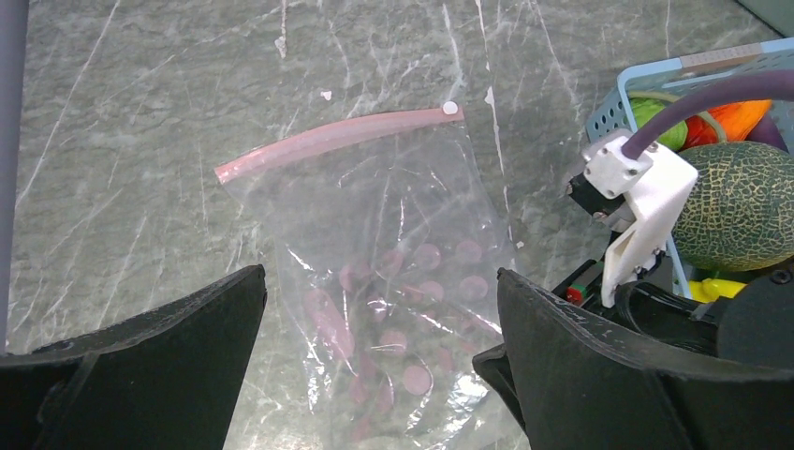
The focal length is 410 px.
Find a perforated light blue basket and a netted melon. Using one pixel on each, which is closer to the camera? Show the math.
Perforated light blue basket: pixel (676, 75), depth: about 37.3 cm
Netted melon: pixel (731, 233), depth: about 31.6 cm
Compare the depths: 31.6 < 37.3
Closer to the camera: netted melon
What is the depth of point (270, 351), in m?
0.393
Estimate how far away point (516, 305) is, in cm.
12.5
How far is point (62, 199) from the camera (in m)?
0.410
